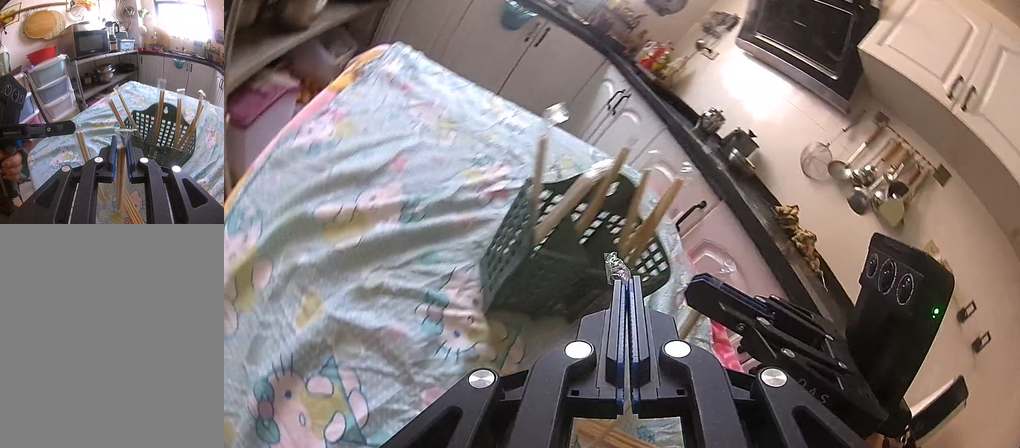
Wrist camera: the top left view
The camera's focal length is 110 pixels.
- the metal shelf rack at pixel 106,84 camera depth (mm): 1210
- the dark green lattice basket at pixel 166,136 → the metal shelf rack at pixel 106,84 length (mm): 1052
- 3D dist pixel 186,126 to pixel 172,141 (mm): 66
